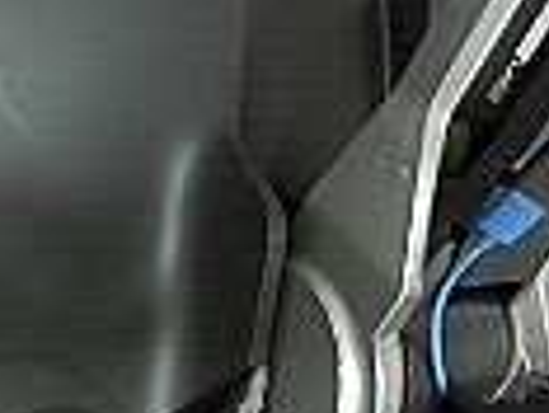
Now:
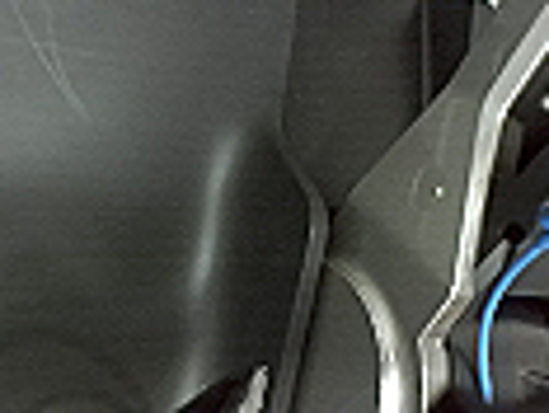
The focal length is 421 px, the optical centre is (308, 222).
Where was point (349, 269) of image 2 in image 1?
[307, 270]
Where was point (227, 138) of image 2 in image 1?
[183, 146]
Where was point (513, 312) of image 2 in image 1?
[466, 295]
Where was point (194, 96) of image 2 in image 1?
[146, 107]
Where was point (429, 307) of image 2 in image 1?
[382, 307]
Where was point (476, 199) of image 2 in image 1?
[422, 205]
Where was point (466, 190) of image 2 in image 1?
[414, 195]
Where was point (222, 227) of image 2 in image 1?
[184, 235]
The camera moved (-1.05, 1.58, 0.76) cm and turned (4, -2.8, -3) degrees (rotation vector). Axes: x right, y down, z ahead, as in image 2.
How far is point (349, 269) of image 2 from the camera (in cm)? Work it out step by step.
Same point in image 1: (307, 270)
Lens distortion: small
With the camera's turn undone = (307, 270) rotated by (-4, 2.8, 3) degrees = (324, 301)
Parallax in y = 301 - 269 = 32 px
Pixels from centre = 301 - 222 = 79 px
Depth = (focal length * move down - pixels from centre * move ahead) / parallax = (421 * 1.58 - 79 * 0.76) / 32 = (665.18 - 60.04) / 32 = 605.14 / 32 = 18.9 cm
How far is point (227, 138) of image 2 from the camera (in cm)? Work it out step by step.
Same point in image 1: (183, 146)
Lens distortion: small
With the camera's turn undone = (183, 146) rotated by (-4, 2.8, 3) degrees = (210, 171)
Parallax in y = 171 - 138 = 33 px
Pixels from centre = 171 - 222 = -51 px
Depth = (focal length * move down - pixels from centre * move ahead) / parallax = (421 * 1.58 - (-51) * 0.76) / 33 = (665.18 - (-38.76)) / 33 = 703.94 / 33 = 21.3 cm
